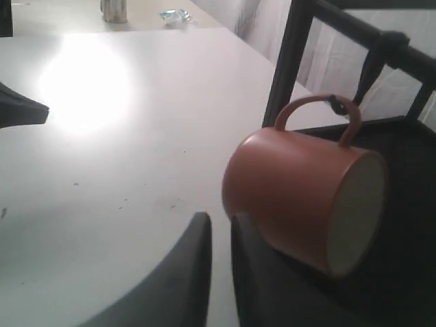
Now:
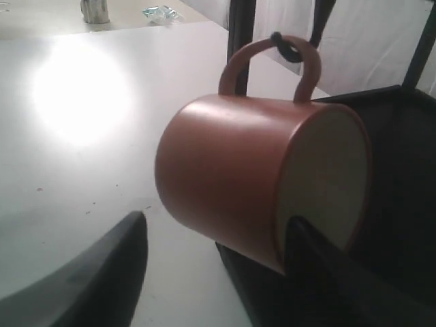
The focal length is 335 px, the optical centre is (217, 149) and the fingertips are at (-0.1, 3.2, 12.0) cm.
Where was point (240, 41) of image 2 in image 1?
[284, 86]
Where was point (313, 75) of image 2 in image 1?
[354, 127]
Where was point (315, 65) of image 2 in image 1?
[357, 119]
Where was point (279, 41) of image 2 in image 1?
[333, 101]
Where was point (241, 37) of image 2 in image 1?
[285, 84]
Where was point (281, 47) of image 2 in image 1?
[334, 104]
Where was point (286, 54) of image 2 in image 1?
[336, 109]
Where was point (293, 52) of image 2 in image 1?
[340, 107]
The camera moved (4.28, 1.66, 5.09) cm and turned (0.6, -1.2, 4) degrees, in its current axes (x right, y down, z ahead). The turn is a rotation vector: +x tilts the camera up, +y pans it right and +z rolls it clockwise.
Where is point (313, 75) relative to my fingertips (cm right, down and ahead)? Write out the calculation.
Match in image 1: (354, 127)
Lens distortion: small
Without the rotation = (354, 127) rotated by (-0.6, 1.2, -4) degrees = (360, 121)
Shift in x = 360 - 313 = 47 px
Pixels from centre = 360 - 217 = 143 px
Depth = (focal length * move right - pixels from centre * move ahead) / shift = (335 * 4.28 - 143 * 5.09) / 47 = (1433.8 - 727.87) / 47 = 705.93 / 47 = 15.0 cm
Right of the camera = (x - centre x) * depth / focal length = (313 - 217) * 15.0 / 335 = 4.3 cm
Down from the camera = (y - centre y) * depth / focal length = (75 - 149) * 15.0 / 335 = -3.3 cm
Offset = (right, down, depth) - fingertips = (4.3, -3.3, 15.0) - (-0.1, 3.2, 12.0) = (4.4, -6.5, 3.0) cm
Between the fingers? no
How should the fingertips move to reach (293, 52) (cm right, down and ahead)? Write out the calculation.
Match in image 1: (340, 107)
Lens distortion: small
Without the rotation = (340, 107) rotated by (-0.6, 1.2, -4) degrees = (345, 101)
Shift in x = 345 - 293 = 52 px
Pixels from centre = 345 - 217 = 128 px
Depth = (focal length * move right - pixels from centre * move ahead) / shift = (335 * 4.28 - 128 * 5.09) / 52 = (1433.8 - 651.52) / 52 = 782.28 / 52 = 15.0 cm
Right of the camera = (x - centre x) * depth / focal length = (293 - 217) * 15.0 / 335 = 3.4 cm
Down from the camera = (y - centre y) * depth / focal length = (52 - 149) * 15.0 / 335 = -4.3 cm
Offset = (right, down, depth) - fingertips = (3.4, -4.3, 15.0) - (-0.1, 3.2, 12.0) = (3.5, -7.5, 3.0) cm
Between the fingers? no
